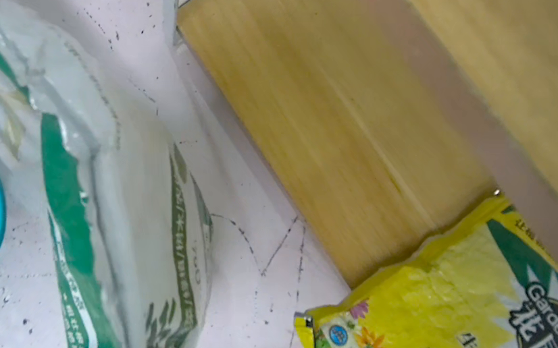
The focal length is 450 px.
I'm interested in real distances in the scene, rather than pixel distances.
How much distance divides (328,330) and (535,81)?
16.7 centimetres

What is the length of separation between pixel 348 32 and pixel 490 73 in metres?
0.188

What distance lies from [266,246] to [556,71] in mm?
214

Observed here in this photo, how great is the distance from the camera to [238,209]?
29.4 centimetres

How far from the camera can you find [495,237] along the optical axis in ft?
0.880

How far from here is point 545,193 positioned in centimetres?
10.0

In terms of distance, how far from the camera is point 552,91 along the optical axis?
0.324 ft

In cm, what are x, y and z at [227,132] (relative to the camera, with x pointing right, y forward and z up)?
(-3.3, 29.4, 2.5)

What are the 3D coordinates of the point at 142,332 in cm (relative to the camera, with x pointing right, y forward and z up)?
(-2.6, 8.5, -2.8)

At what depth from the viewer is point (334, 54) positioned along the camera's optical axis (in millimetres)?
274

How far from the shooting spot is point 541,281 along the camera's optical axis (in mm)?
266

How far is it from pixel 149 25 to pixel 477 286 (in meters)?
0.220

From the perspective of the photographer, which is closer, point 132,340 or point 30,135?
point 132,340

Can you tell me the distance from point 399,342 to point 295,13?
0.540 ft

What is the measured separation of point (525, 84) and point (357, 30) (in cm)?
18.9

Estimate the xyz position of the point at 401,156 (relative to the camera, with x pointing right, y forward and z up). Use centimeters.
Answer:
(6.1, 28.0, 1.1)

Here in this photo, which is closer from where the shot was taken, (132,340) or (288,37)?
(132,340)

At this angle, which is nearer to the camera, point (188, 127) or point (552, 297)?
point (552, 297)

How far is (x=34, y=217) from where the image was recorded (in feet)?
0.860

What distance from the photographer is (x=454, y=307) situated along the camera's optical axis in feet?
0.839

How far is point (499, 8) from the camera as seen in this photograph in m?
0.097
